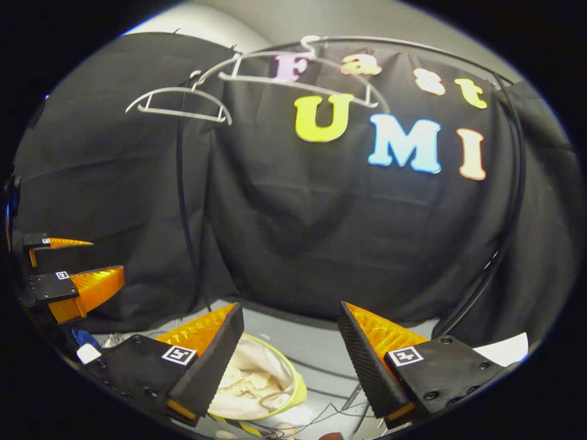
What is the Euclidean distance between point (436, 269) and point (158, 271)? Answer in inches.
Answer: roughly 54.2 in
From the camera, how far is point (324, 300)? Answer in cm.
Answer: roughly 95.8 cm
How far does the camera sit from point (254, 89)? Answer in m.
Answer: roughly 0.893 m
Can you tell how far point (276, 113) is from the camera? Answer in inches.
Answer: roughly 35.2 in
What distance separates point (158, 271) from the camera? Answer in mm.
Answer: roughly 733 mm
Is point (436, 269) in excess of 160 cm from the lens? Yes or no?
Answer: no
